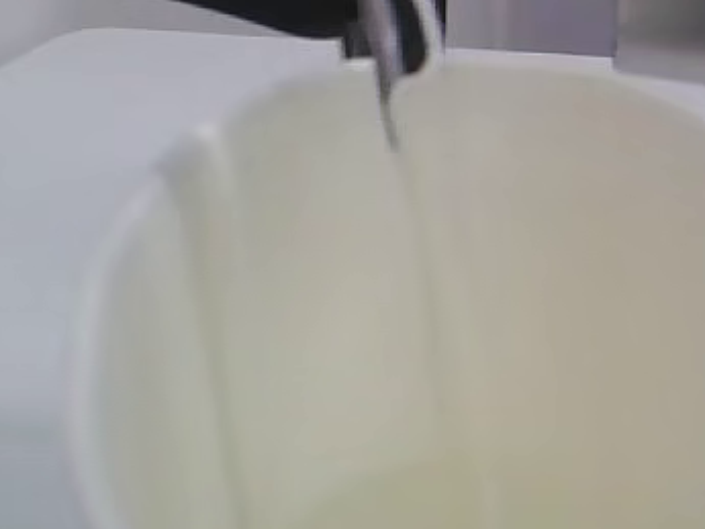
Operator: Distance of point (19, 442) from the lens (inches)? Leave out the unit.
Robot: 11.8
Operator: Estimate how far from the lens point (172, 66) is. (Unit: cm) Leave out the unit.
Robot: 57.3
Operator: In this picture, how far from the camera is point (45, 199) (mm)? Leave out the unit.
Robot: 439
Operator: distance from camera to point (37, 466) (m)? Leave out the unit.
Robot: 0.291
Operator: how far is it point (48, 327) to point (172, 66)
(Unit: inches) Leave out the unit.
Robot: 10.1
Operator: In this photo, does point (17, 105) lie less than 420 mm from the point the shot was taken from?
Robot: no
